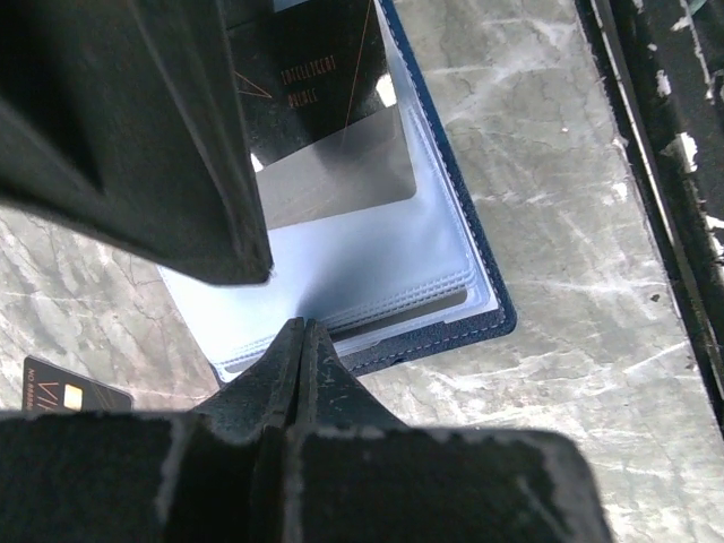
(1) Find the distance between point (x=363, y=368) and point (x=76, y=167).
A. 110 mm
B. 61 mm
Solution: A
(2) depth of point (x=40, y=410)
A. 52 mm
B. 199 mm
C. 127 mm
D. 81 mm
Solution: B
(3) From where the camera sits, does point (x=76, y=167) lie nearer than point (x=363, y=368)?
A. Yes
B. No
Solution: A
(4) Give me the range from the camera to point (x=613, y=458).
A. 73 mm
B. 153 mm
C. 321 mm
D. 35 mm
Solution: B
